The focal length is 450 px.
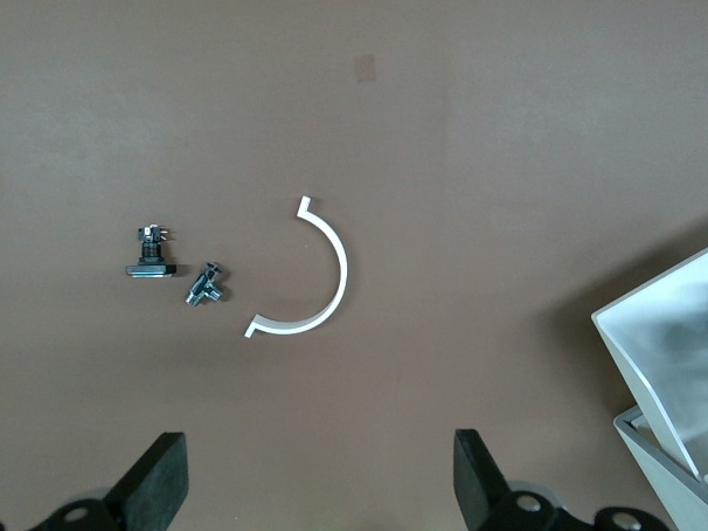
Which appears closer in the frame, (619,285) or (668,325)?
(668,325)

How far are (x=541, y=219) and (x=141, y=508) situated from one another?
21.63 inches

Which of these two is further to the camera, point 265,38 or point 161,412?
point 161,412

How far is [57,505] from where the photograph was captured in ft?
2.12

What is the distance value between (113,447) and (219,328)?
238 millimetres

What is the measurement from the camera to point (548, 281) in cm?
58.1

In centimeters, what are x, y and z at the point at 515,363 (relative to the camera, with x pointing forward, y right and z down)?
(60.2, 21.6, 13.0)

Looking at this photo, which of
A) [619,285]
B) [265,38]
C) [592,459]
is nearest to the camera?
[265,38]

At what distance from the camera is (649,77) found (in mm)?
535

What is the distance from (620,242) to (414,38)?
1.183 feet

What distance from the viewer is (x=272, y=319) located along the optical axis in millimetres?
592

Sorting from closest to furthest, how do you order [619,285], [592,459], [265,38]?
[265,38] → [619,285] → [592,459]

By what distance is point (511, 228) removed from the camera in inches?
22.42

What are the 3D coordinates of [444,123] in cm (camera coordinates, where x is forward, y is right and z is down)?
(54.7, 10.9, -17.1)

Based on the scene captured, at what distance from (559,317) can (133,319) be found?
560 mm

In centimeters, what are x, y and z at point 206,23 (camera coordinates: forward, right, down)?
(52.8, -17.3, -28.3)

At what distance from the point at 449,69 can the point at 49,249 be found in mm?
550

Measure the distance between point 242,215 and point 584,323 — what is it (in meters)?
0.46

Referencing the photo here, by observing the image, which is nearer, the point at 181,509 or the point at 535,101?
the point at 535,101

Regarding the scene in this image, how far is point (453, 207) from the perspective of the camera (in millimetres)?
565

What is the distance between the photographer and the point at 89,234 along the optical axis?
0.57m

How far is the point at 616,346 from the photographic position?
492mm

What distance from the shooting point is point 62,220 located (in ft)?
1.87
